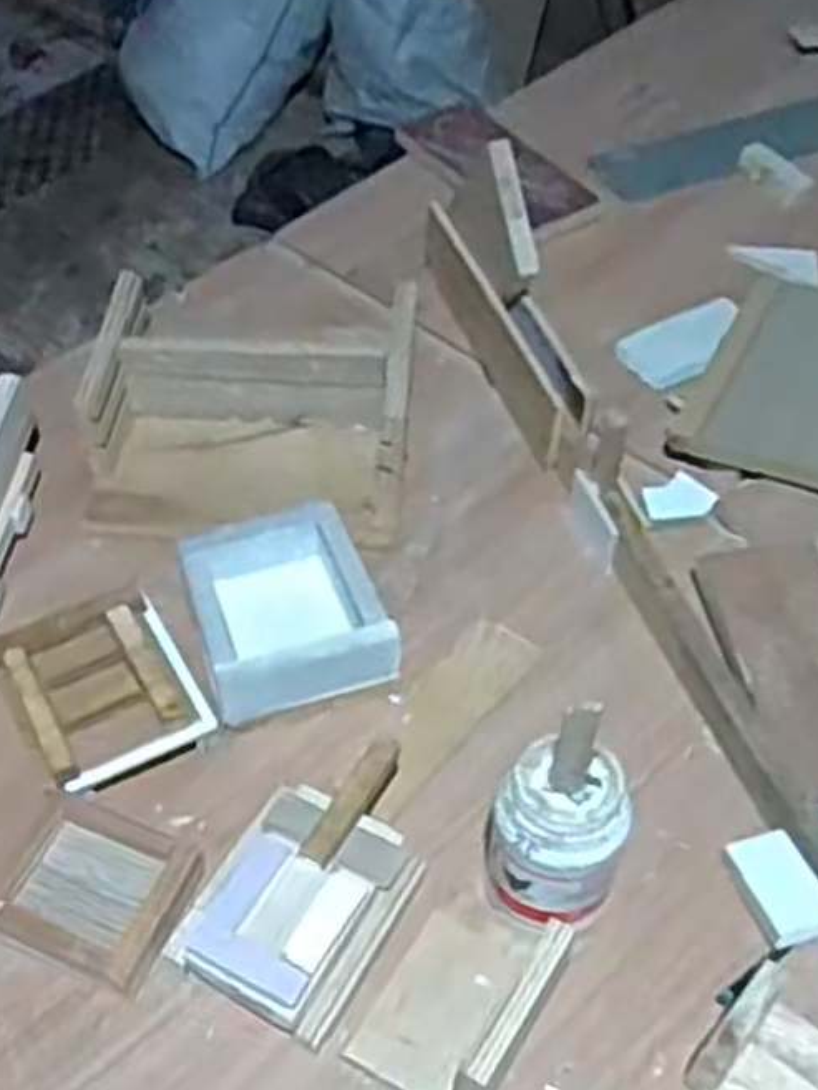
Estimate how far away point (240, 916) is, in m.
0.769
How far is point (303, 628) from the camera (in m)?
0.904
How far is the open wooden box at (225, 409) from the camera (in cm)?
103.8
